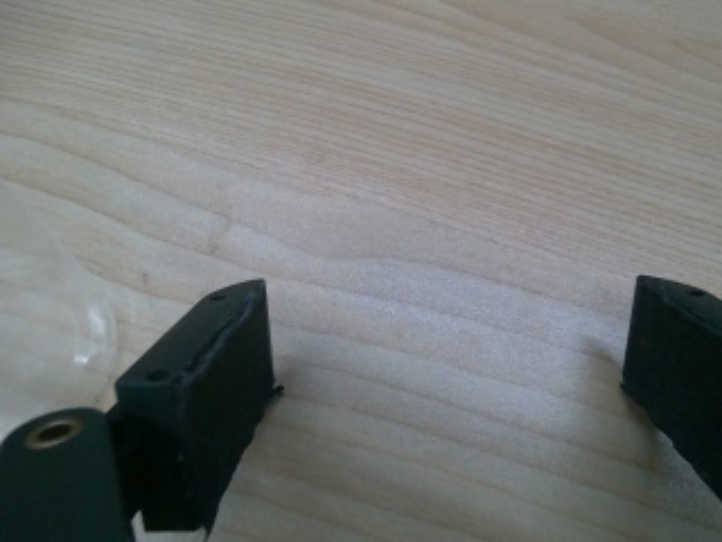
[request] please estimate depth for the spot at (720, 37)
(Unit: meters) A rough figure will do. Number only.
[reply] 0.15
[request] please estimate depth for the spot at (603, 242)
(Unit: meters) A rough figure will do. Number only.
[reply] 0.12
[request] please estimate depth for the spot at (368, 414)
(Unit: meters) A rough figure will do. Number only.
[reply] 0.10
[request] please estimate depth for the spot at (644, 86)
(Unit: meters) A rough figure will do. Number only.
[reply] 0.14
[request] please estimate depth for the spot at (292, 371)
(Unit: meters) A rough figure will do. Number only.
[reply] 0.11
